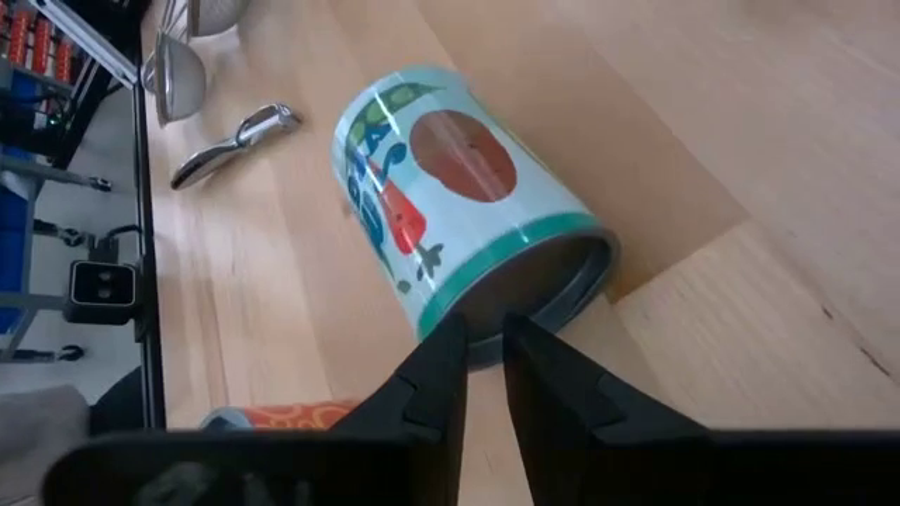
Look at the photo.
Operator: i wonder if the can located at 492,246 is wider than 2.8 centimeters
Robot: yes
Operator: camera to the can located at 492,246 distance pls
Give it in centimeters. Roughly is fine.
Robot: about 11 centimeters
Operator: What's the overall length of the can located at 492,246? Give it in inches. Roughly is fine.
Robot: about 4 inches
